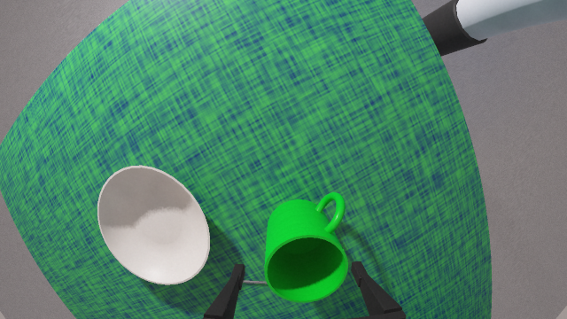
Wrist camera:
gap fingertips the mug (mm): 185
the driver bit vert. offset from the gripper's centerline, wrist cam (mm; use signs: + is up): -140
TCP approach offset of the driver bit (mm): 174
